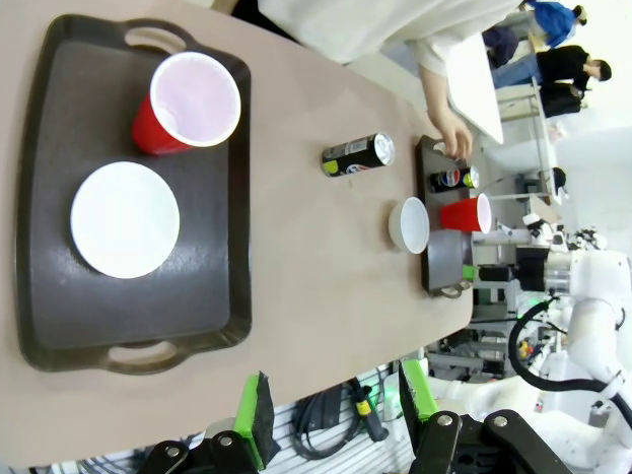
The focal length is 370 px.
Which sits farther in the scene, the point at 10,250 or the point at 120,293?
the point at 120,293

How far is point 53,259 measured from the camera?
1.030ft

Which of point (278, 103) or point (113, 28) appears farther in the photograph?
point (278, 103)

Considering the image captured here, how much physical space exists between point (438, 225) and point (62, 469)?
0.938m

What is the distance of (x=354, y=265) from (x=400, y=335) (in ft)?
0.829

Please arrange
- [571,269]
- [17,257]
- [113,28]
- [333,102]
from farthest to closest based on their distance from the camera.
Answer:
[333,102], [571,269], [113,28], [17,257]

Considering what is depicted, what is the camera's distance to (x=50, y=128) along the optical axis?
31.2cm

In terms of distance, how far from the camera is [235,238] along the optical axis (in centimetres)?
49.0

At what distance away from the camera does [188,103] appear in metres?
0.401

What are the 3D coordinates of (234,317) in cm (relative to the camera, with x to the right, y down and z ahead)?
(-11.0, 10.9, 48.5)

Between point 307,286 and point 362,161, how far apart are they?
219 millimetres

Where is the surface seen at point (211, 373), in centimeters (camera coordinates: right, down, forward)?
(-14.6, 19.0, 47.8)

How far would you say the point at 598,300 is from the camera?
500mm

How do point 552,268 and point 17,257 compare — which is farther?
point 552,268

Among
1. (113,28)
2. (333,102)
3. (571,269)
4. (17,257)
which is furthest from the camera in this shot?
(333,102)

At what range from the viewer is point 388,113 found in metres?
0.857

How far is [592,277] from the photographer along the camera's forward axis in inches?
19.96

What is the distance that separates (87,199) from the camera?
303 mm

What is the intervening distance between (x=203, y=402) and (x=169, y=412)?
2.21 inches

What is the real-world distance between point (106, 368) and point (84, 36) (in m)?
0.388

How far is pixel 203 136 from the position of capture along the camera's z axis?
39.0 cm

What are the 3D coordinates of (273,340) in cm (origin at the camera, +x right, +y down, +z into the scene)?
(-6.4, 15.5, 53.6)

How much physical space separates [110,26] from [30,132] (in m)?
0.165
